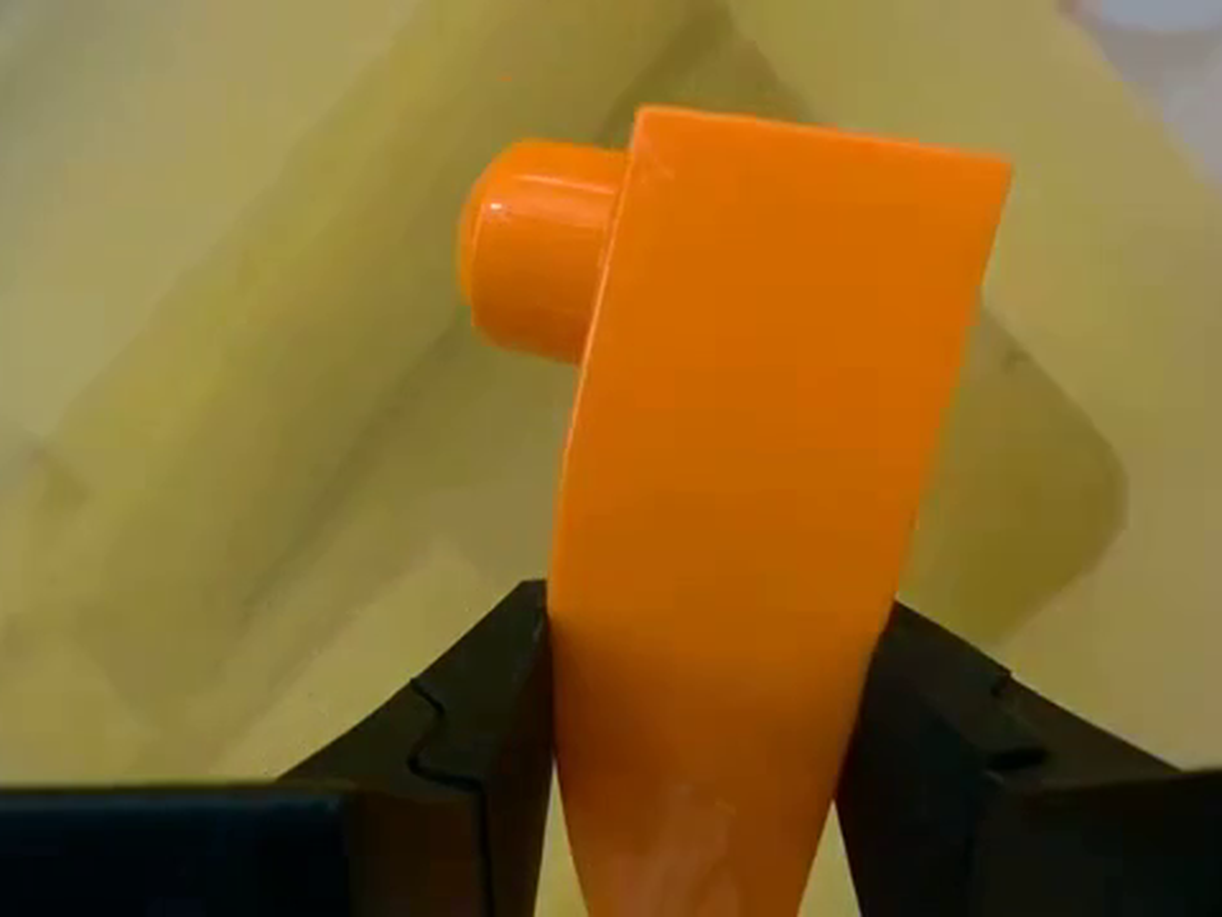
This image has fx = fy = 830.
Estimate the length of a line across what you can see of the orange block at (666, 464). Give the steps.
Physical span: about 7.9 cm
Endpoints: (569, 827), (758, 121)
Span in the image = sqrt((758 - 569)^2 + (827 - 121)^2) = 731 px
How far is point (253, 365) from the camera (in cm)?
17.1
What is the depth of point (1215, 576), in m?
0.154
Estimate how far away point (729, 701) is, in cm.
8.9
